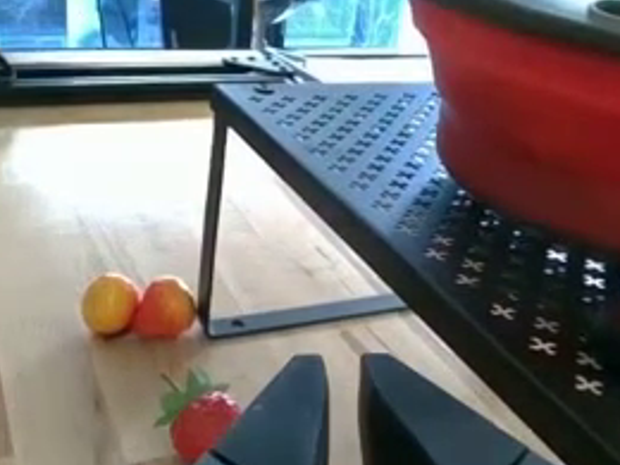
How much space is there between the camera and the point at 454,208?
258mm

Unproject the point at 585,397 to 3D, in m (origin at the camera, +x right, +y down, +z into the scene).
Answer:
(0.060, 0.036, 0.171)

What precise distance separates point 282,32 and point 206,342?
331.0cm

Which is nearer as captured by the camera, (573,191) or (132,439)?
(573,191)

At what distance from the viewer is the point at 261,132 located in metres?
0.311

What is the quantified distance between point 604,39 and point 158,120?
0.577 meters

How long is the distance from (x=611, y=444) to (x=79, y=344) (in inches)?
11.61

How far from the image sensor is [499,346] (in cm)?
18.6

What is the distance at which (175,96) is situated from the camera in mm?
769

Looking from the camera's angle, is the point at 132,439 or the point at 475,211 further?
the point at 132,439

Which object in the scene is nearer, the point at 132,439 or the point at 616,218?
the point at 616,218

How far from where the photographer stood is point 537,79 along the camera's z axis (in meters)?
0.202

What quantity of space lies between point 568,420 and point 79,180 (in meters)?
0.477

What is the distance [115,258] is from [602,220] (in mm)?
327

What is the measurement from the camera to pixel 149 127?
69.5 cm

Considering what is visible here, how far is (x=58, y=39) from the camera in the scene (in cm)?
351.7

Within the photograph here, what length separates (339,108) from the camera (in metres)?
0.341

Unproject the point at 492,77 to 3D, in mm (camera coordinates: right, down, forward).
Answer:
(50, -42, 215)

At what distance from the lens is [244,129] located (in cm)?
32.6

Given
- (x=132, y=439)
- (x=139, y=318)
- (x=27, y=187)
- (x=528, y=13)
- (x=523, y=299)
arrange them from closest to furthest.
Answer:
(x=528, y=13) < (x=523, y=299) < (x=132, y=439) < (x=139, y=318) < (x=27, y=187)

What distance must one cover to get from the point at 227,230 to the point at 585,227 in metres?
0.330

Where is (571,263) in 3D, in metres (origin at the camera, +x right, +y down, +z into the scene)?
(0.076, 0.009, 0.229)

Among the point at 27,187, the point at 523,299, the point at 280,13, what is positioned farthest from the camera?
the point at 280,13
